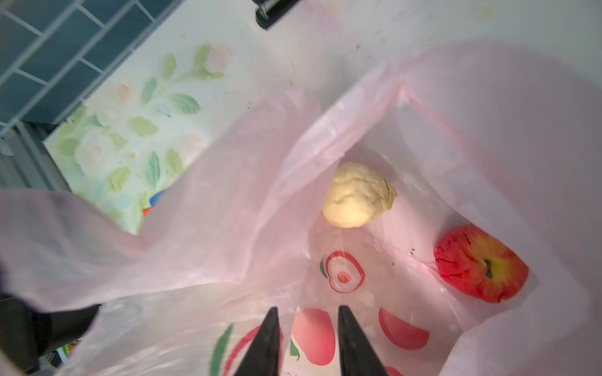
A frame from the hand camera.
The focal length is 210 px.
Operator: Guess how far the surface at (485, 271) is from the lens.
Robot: 8.0 in
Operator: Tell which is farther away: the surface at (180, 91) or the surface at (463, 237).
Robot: the surface at (180, 91)
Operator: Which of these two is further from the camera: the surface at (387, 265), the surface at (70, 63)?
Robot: the surface at (70, 63)
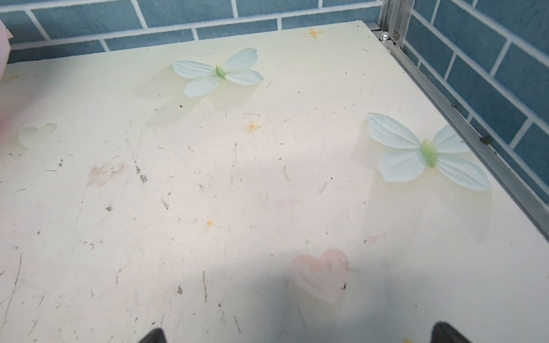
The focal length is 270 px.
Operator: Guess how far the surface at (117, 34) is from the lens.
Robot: 15.6 in
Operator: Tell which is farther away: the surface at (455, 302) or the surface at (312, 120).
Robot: the surface at (312, 120)
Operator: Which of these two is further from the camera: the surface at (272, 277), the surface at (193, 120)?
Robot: the surface at (193, 120)
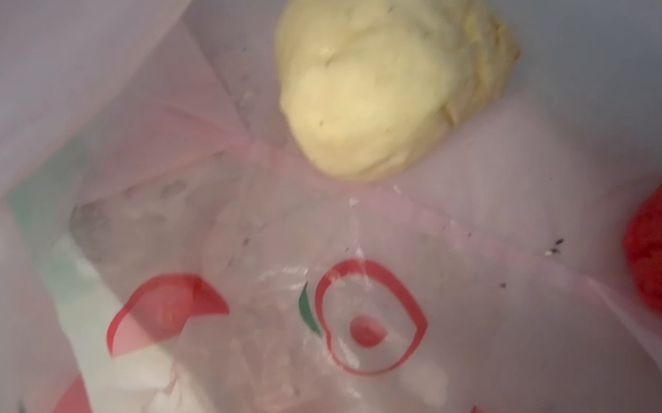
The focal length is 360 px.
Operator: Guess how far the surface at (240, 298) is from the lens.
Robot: 6.4 in
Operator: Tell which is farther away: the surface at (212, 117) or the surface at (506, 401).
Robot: the surface at (212, 117)
